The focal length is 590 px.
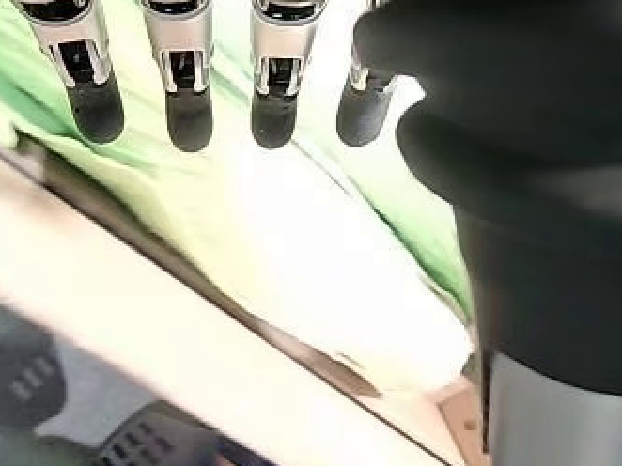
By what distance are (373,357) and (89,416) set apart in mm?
481

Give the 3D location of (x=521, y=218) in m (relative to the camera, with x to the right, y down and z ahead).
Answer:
(0.025, -0.001, 0.074)

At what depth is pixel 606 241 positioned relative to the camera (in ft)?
0.229

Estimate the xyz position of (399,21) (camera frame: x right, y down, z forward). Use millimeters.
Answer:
(10, -24, 70)

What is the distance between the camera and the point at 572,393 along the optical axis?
8.4cm

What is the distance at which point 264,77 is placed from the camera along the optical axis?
0.556ft

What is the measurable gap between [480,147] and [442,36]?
14mm

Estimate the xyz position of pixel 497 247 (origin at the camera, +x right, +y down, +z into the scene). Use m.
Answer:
(0.024, 0.002, 0.080)

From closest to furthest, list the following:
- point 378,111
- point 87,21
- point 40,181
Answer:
point 87,21 < point 378,111 < point 40,181

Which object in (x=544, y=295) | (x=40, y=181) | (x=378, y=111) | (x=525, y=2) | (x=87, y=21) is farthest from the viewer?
(x=40, y=181)

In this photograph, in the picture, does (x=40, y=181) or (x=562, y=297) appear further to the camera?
(x=40, y=181)

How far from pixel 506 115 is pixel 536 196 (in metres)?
0.010

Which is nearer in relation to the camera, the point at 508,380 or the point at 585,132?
the point at 585,132

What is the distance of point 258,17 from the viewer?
0.147m

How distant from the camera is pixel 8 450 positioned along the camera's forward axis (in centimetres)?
61.6

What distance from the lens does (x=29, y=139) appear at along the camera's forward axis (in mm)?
230

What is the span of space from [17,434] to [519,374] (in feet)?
2.219

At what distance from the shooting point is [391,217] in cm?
31.3

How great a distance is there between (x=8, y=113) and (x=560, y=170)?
0.214 meters

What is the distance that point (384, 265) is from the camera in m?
0.307

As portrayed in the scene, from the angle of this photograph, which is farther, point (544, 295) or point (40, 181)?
point (40, 181)

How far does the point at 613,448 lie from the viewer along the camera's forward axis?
0.084 meters

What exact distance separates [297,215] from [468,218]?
20.5 centimetres
